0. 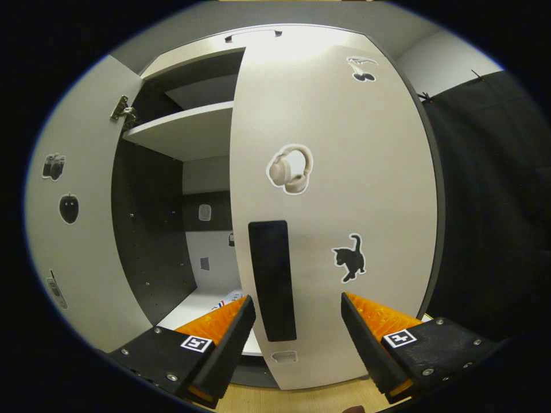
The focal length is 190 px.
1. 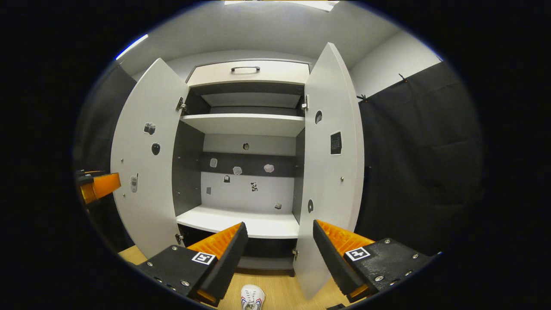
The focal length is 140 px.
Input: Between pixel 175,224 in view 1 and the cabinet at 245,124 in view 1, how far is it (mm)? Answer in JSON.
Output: {"value_mm": 505}
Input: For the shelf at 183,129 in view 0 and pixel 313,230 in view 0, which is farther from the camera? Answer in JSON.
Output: {"value": "shelf at 183,129 in view 0"}
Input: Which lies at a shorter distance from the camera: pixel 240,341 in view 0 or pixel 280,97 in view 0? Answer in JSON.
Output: {"value": "pixel 240,341 in view 0"}
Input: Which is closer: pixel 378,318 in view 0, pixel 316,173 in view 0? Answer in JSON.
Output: {"value": "pixel 378,318 in view 0"}
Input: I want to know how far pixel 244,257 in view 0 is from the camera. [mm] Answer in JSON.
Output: {"value_mm": 171}
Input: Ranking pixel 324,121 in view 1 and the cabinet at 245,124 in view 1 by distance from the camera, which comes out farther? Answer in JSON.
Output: {"value": "cabinet at 245,124 in view 1"}
